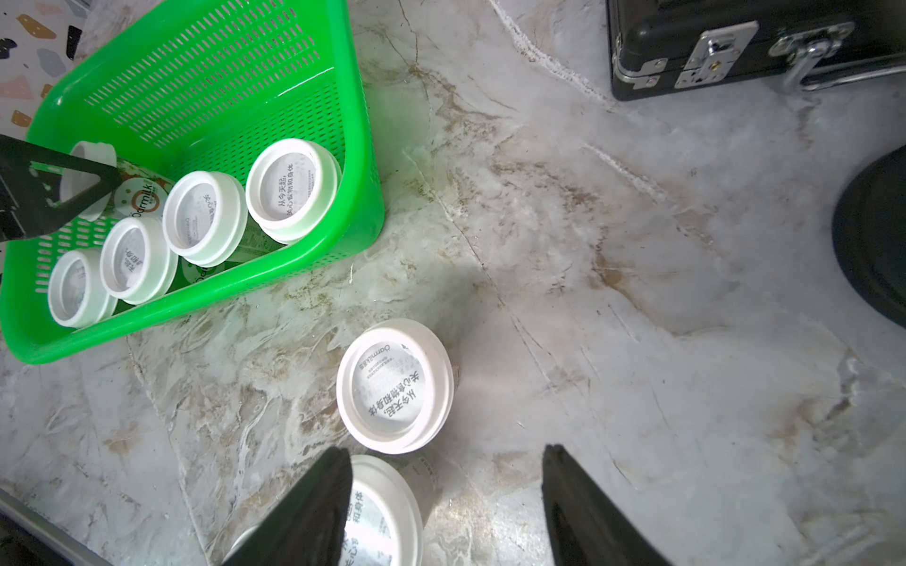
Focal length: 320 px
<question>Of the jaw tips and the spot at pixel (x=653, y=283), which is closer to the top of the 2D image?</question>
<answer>The spot at pixel (x=653, y=283) is closer to the top edge than the jaw tips.</answer>
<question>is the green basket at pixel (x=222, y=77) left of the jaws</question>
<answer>yes</answer>
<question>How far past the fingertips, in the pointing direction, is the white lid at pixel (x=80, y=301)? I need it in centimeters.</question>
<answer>That'd be 18.8 cm.</answer>
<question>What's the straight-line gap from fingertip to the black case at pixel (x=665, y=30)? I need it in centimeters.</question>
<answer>Around 24.4 cm, I'd say.</answer>
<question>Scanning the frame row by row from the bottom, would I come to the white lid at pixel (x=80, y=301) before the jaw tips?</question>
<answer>No.</answer>
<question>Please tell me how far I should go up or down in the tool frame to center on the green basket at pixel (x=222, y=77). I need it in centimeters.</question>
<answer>The gripper should go 11.7 cm up.</answer>
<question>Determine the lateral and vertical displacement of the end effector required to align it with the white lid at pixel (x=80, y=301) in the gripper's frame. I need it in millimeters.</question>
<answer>Shift 340 mm to the left and 59 mm down.</answer>
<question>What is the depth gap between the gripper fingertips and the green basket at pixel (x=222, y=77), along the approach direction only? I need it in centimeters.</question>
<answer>31.8 cm forward.</answer>
